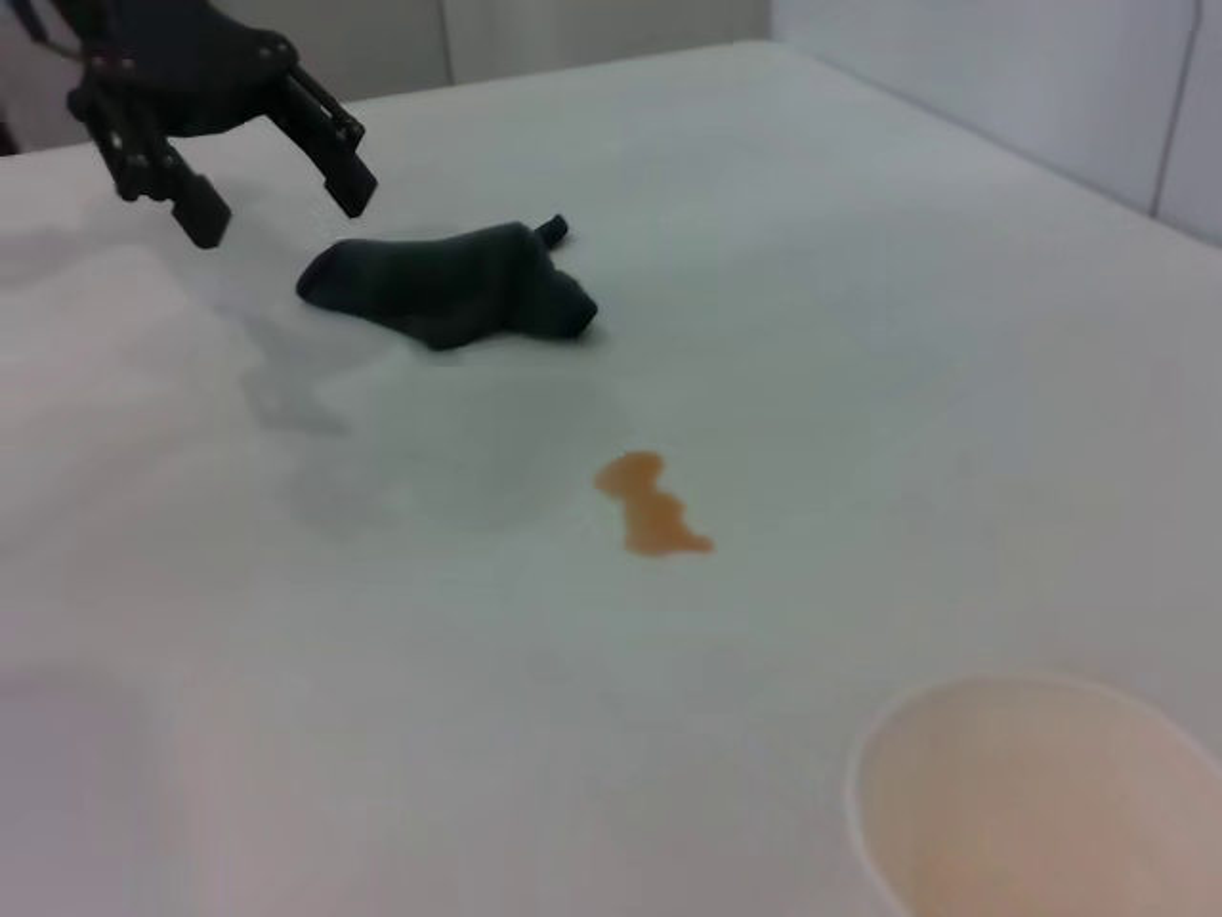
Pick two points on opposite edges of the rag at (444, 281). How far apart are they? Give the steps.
True size: about 4.9 cm
Edge pixels: (440, 239), (452, 349)
Size in the image = sqrt((452 - 440)^2 + (349 - 239)^2) = 111 px
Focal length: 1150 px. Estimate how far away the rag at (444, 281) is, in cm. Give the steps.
Distance from the camera = focal length * true size / size in the image = 1150 * 4.9 / 111 = 50.8 cm
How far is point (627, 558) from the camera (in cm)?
38.8
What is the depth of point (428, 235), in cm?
60.8
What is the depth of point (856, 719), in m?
0.33
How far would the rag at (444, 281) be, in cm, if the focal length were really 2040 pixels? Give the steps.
Distance from the camera = focal length * true size / size in the image = 2040 * 4.9 / 111 = 90.1 cm
